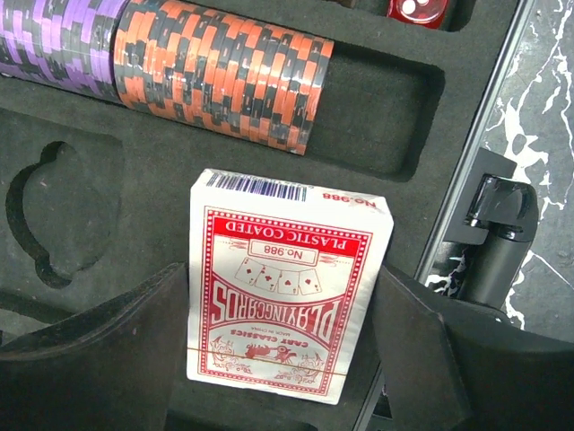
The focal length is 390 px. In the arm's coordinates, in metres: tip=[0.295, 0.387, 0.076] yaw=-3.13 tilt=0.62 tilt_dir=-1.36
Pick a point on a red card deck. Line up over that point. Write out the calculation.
Red card deck: pixel (286, 278)
Spot straight below the gripper: (280, 269)
Offset right in the image: about 0.005 m
Offset up in the image: about 0.003 m
Image right, in the arm's axes = (cos(yaw), sin(yaw)) = (cos(-3.13), sin(-3.13)) = (-1.000, -0.012)
Image up, in the arm's axes = (-sin(yaw), cos(yaw)) = (0.012, -1.000)
Move = offset right * image right + offset up * image up = 0.005 * (-1.000, -0.012) + 0.003 * (0.012, -1.000) = (-0.005, -0.003) m
Target = tip + move = (0.295, 0.387) + (-0.005, -0.003) = (0.290, 0.384) m
Distance to move = sqrt((-0.005)^2 + (-0.003)^2) = 0.006 m
Lined up already (within 0.02 m)? 0.006 < 0.02, so yes
